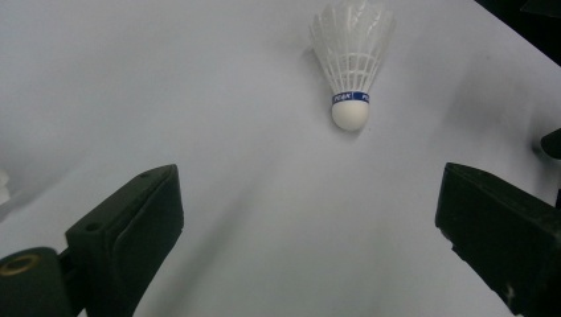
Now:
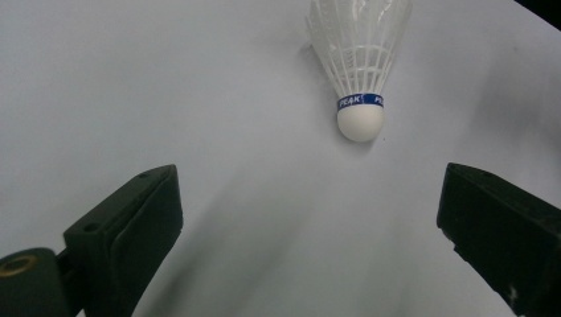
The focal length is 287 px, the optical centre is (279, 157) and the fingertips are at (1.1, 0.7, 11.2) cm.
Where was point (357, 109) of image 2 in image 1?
[348, 104]
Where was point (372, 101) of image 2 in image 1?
[360, 97]
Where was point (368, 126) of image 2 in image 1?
[356, 118]
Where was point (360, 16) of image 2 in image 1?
[353, 30]
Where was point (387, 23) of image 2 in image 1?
[374, 36]
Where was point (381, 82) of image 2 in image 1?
[368, 83]
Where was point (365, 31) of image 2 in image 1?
[357, 41]
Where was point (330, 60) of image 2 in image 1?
[328, 62]
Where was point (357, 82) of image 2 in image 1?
[349, 82]
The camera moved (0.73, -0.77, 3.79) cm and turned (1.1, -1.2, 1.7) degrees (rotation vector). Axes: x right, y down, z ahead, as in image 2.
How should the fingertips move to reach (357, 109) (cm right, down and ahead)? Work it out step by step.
Match in image 1: (348, 104)
Lens distortion: small
Corrected for the turn = (348, 104) rotated by (-1.1, 1.2, -1.7) degrees = (353, 107)
Parallax in x = 353 − 357 = -4 px, too small to triangulate
Depth ≈ 15.1 cm
Right of the camera = (x − centre x) × depth / focal length = (357 − 279) × 15.1 / 287 = 4.1 cm
Down from the camera = (y − centre y) × depth / focal length = (109 − 157) × 15.1 / 287 = -2.5 cm
From the fingertips = (right, down, depth) − fingertips = (4.1, -2.5, 15.1) − (1.1, 0.7, 11.2) = (3.0, -3.2, 3.9) cm
Between the fingers? no
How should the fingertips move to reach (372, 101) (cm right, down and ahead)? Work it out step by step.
Match in image 1: (360, 97)
Lens distortion: small
Corrected for the turn = (360, 97) rotated by (-1.1, 1.2, -1.7) degrees = (364, 100)
Parallax in x = 364 − 372 = -8 px, too small to triangulate
Depth ≈ 15.1 cm
Right of the camera = (x − centre x) × depth / focal length = (372 − 279) × 15.1 / 287 = 4.9 cm
Down from the camera = (y − centre y) × depth / focal length = (101 − 157) × 15.1 / 287 = -2.9 cm
From the fingertips = (right, down, depth) − fingertips = (4.9, -2.9, 15.1) − (1.1, 0.7, 11.2) = (3.8, -3.6, 3.9) cm
Between the fingers? no
